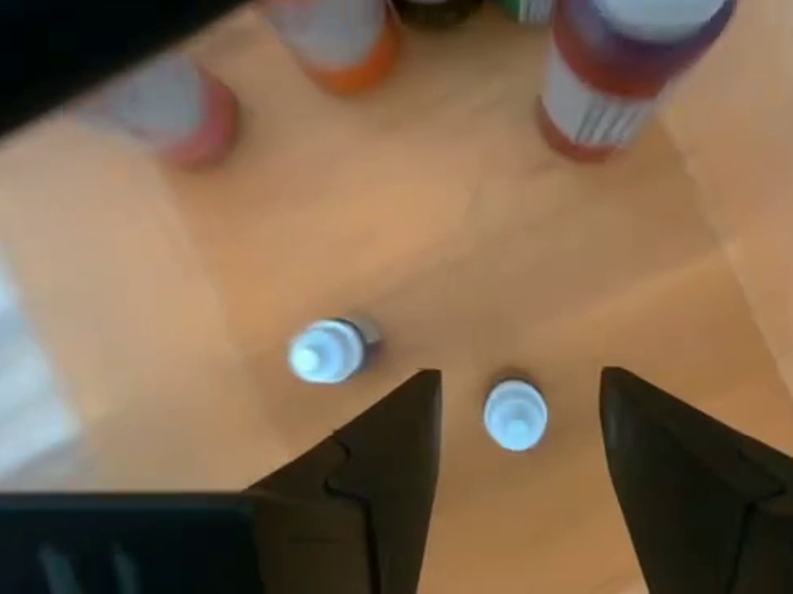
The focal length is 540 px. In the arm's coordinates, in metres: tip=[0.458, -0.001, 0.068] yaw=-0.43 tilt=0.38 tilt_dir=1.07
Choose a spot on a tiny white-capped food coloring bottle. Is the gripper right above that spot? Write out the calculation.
Tiny white-capped food coloring bottle: at (512, 414)
Spot straight below the gripper: (509, 375)
Error right in the picture: about 0.000 m
Error up in the picture: about -0.010 m
Picture right, in the arm's axes = (cos(yaw), sin(yaw)) = (cos(-0.43), sin(-0.43)) = (0.909, -0.417)
Picture up, in the arm's axes = (-sin(yaw), cos(yaw)) = (0.417, 0.909)
Move = error right * picture right + error up * picture up = 0.000 * (0.909, -0.417) + (-0.010) * (0.417, 0.909) = (-0.004, -0.009) m
New position = tip + move = (0.458, -0.001) + (-0.004, -0.009) = (0.454, -0.010) m
Distance to move = sqrt((-0.004)^2 + (-0.009)^2) = 0.010 m
Lined up (within 0.02 m)? 0.010 < 0.02, so yes
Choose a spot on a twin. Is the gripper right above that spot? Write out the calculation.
Twin: at (329, 350)
Spot straight below the gripper: (509, 375)
Error right in the picture: about -0.049 m
Error up in the picture: about 0.007 m
Picture right, in the arm's axes = (cos(yaw), sin(yaw)) = (cos(-0.43), sin(-0.43)) = (0.909, -0.417)
Picture up, in the arm's axes = (-sin(yaw), cos(yaw)) = (0.417, 0.909)
Move = error right * picture right + error up * picture up = -0.049 * (0.909, -0.417) + 0.007 * (0.417, 0.909) = (-0.042, 0.027) m
New position = tip + move = (0.458, -0.001) + (-0.042, 0.027) = (0.416, 0.026) m
Distance to move = sqrt((-0.042)^2 + 0.027^2) = 0.050 m
Lined up (within 0.02 m)? 0.050 >= 0.02, so no
